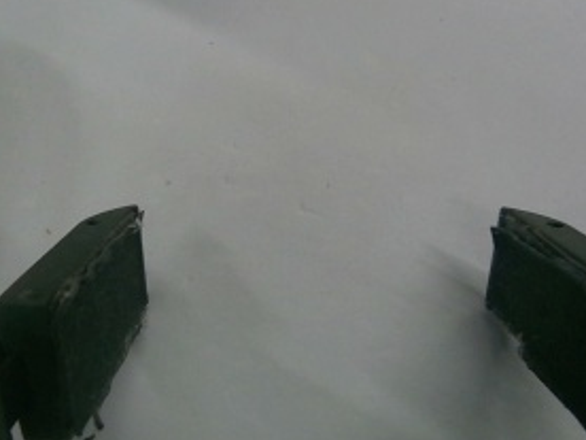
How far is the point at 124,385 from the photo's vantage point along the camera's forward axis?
0.095 metres

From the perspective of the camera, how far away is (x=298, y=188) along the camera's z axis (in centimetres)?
11.9

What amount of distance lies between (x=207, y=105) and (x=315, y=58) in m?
0.038

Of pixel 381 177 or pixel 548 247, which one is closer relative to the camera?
pixel 548 247

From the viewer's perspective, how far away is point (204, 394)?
0.313 feet

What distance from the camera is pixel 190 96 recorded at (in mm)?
132

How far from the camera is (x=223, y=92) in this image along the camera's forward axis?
0.436 ft

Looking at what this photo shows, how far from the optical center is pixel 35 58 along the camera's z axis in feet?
0.443

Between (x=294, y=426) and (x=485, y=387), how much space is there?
0.041 meters

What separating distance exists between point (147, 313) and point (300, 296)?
1.36 inches

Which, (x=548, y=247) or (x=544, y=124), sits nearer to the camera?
(x=548, y=247)

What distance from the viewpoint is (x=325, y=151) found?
0.411ft

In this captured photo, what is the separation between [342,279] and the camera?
0.357ft

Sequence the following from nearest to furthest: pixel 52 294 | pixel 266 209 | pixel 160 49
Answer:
pixel 52 294 < pixel 266 209 < pixel 160 49

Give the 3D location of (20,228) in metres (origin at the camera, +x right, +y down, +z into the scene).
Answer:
(-0.066, 0.002, 0.109)

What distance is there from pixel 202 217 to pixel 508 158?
8.4 centimetres

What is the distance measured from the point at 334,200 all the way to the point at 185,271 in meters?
0.041

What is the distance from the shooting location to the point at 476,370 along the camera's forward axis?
0.101 metres

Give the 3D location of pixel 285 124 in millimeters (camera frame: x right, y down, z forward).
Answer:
(-2, -27, 129)

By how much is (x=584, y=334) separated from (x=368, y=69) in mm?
99

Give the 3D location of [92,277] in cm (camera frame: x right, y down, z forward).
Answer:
(-3.0, 0.9, 6.8)

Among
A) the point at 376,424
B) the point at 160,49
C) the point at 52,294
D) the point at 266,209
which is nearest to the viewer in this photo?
the point at 52,294
